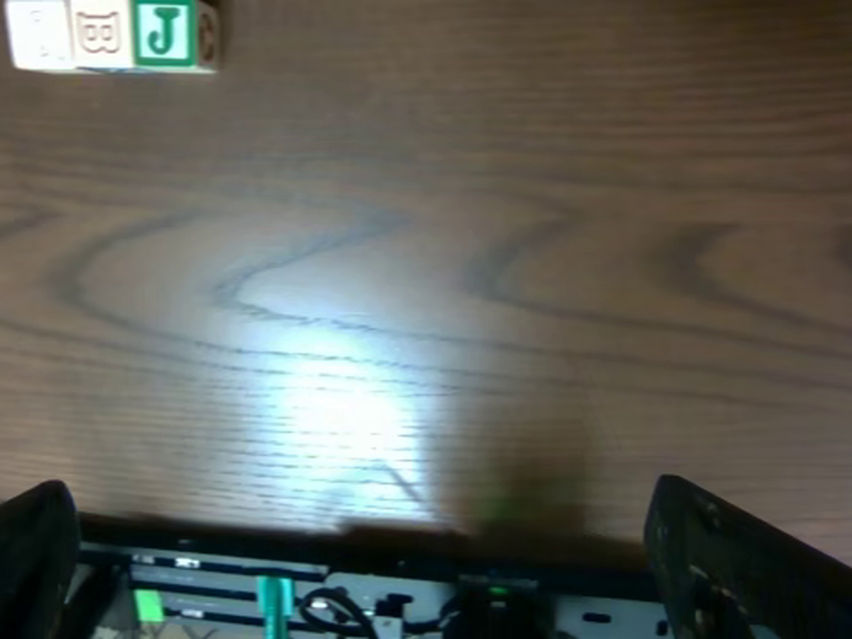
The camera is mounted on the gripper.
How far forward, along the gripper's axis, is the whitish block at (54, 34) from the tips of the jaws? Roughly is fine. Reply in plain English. Counting only the direction the gripper points, the whitish block at (54, 34) is ahead of the jaw tips by 22 cm.
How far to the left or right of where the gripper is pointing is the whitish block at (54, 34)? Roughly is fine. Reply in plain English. Taken left-right from the claw, the whitish block at (54, 34) is located 14 cm to the left.
